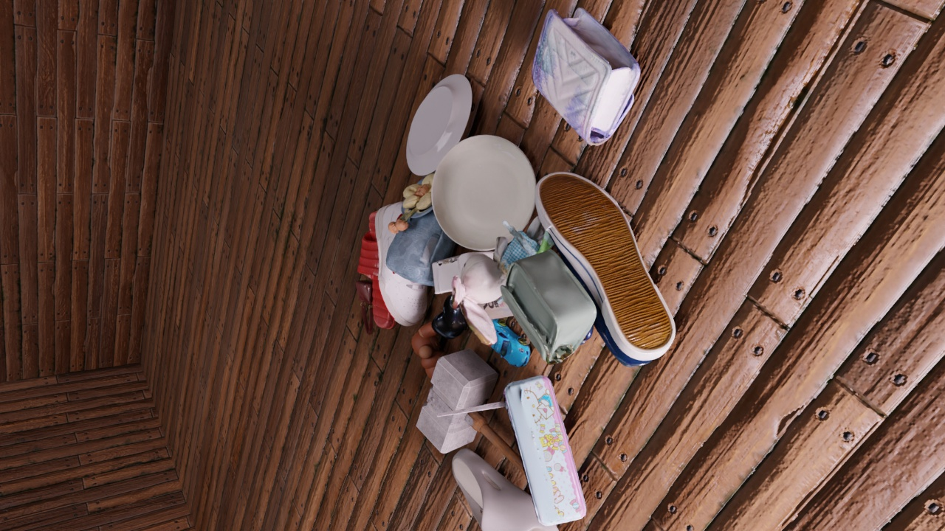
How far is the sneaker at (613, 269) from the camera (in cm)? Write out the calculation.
Edge pixels: (559, 172), (656, 359)
True size across the view: about 28.8 cm
Size in pixels = sqrt((656 - 559)^2 + (359 - 172)^2) = 211 px
Focal length: about 680 px
Depth = focal length * true size / size in pixels = 680 * 28.8 / 211 = 92.8 cm
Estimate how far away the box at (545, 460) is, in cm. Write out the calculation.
Edge pixels: (525, 379), (565, 523)
True size across the view: about 22.5 cm
Size in pixels = sqrt((565 - 525)^2 + (523 - 379)^2) = 149 px
Depth = focal length * true size / size in pixels = 680 * 22.5 / 149 = 102.7 cm
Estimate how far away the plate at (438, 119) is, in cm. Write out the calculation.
Edge pixels: (461, 74), (416, 175)
True size across the view: about 19.3 cm
Size in pixels = sqrt((461 - 416)^2 + (175 - 74)^2) = 111 px
Depth = focal length * true size / size in pixels = 680 * 19.3 / 111 = 118.2 cm
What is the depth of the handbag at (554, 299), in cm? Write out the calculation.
Edge pixels: (518, 260), (578, 348)
True size across the view: about 13.9 cm
Size in pixels = sqrt((578 - 518)^2 + (348 - 260)^2) = 107 px
Depth = focal length * true size / size in pixels = 680 * 13.9 / 107 = 88.3 cm
